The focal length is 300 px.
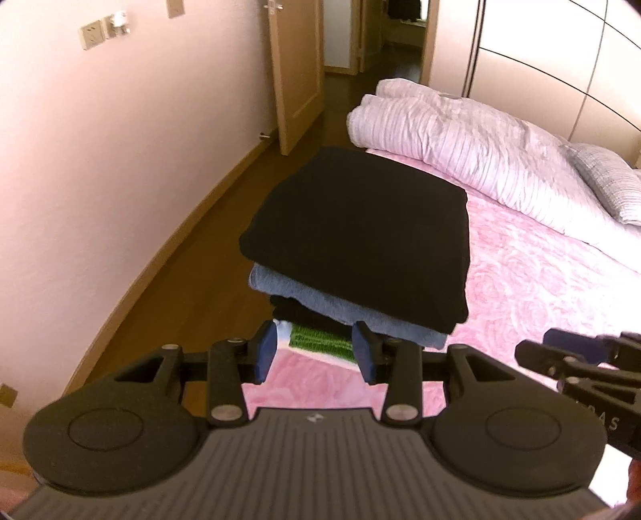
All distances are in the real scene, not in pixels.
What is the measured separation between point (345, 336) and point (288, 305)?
8.4 cm

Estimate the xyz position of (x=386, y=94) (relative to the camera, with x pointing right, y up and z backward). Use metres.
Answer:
(0.265, 0.603, -0.969)

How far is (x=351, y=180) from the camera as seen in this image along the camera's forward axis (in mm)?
393

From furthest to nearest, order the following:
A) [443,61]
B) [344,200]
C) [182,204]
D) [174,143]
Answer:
[443,61] → [182,204] → [174,143] → [344,200]

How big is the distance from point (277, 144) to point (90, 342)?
1556mm

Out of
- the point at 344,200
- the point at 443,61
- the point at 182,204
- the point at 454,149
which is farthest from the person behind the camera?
the point at 443,61

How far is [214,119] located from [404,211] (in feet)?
4.151

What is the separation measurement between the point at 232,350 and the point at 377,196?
324mm

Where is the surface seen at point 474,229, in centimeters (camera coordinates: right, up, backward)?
(39.8, 7.2, -66.9)

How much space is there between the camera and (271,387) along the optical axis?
1.479 feet

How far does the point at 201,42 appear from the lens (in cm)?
98.4

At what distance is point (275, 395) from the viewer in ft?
1.450

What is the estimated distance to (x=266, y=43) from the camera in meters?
1.390

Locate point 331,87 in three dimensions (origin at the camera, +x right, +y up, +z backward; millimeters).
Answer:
(162, 1600, -2491)

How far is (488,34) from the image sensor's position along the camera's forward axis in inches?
49.42

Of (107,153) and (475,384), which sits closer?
(475,384)

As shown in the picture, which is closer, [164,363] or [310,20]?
[164,363]

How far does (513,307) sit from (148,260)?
1.321m

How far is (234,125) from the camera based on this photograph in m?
1.458

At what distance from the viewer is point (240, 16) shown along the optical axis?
1.100m

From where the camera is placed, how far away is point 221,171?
1505 millimetres

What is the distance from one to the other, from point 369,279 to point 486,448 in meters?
0.272

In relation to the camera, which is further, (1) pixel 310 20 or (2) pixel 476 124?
(1) pixel 310 20
